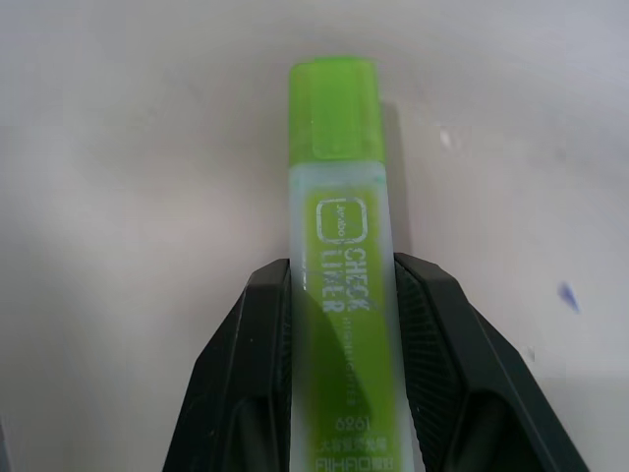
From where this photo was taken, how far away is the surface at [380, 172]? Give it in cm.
8.9 cm.
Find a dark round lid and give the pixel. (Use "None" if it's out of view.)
None
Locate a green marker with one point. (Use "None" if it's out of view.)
[336, 237]
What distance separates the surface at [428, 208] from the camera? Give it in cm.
10.7 cm.
